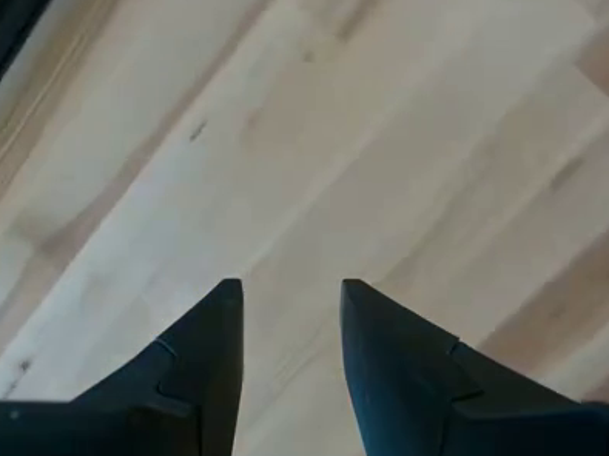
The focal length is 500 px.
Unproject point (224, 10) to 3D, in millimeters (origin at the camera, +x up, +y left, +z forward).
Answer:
(117, 43, 262)

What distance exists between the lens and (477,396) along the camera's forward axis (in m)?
0.062

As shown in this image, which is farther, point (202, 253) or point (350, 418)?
point (350, 418)

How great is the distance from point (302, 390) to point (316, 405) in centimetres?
1.4

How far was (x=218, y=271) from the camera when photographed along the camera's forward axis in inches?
11.84

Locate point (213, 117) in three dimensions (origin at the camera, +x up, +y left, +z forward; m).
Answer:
(0.062, 0.052, 0.277)

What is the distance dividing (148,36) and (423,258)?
0.200 metres

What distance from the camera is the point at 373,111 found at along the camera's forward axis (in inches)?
10.93

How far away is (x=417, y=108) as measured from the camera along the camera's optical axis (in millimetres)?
278

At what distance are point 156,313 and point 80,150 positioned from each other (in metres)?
0.110

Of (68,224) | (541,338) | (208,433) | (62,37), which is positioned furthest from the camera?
(541,338)

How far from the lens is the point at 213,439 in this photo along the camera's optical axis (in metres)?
0.064

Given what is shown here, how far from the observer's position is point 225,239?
29.5cm

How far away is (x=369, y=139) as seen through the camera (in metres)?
0.281

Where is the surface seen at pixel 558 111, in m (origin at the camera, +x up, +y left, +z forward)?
(0.062, -0.135, 0.279)

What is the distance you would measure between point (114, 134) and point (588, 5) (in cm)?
26.0

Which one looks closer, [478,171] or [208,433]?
[208,433]

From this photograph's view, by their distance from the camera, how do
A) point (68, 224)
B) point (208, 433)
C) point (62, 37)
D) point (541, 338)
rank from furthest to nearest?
1. point (541, 338)
2. point (68, 224)
3. point (62, 37)
4. point (208, 433)

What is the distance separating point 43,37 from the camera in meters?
0.262

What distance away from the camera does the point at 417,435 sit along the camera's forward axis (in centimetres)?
7.0

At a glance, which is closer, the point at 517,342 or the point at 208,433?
the point at 208,433

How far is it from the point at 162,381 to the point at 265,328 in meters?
0.254
